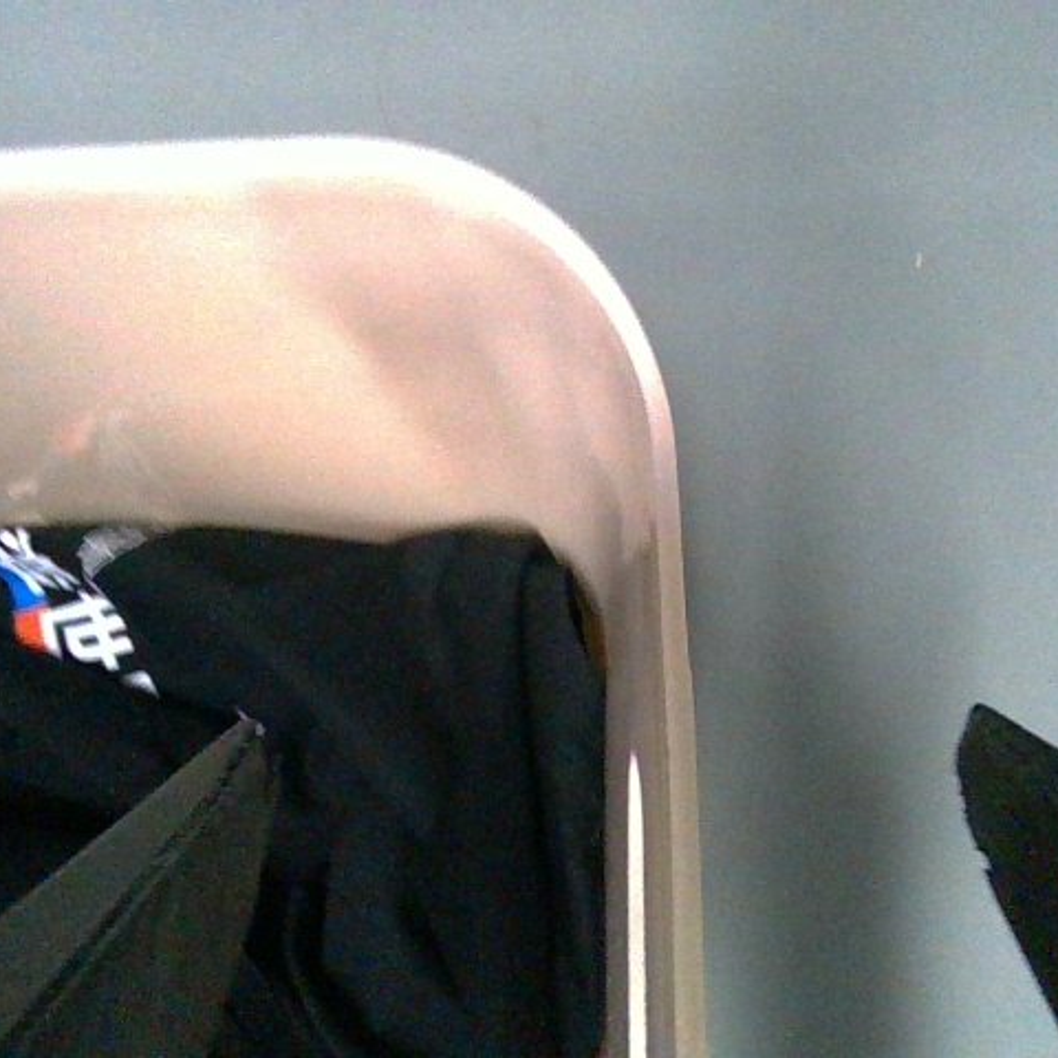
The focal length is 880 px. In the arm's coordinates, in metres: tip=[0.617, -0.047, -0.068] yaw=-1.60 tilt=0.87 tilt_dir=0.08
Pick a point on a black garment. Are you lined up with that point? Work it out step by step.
Black garment: at (415, 673)
Going straight down, the gripper lands at: (609, 803)
Error right in the picture ≈ -0.056 m
Error up in the picture ≈ 0.036 m
Picture right, in the arm's axes = (cos(yaw), sin(yaw)) = (cos(-1.60), sin(-1.60)) = (-0.029, -1.000)
Picture up, in the arm's axes = (-sin(yaw), cos(yaw)) = (1.000, -0.029)
Move = error right × picture right + error up × picture up = -0.056 × (-0.029, -1.000) + 0.036 × (1.000, -0.029) = (0.038, 0.055) m
Target = tip + move = (0.617, -0.047) + (0.038, 0.055) = (0.655, 0.008) m
Distance to move = √(0.038² + 0.055²) = 0.067 m
Lined up (within 0.02 m)? 0.067 ≥ 0.02, so no
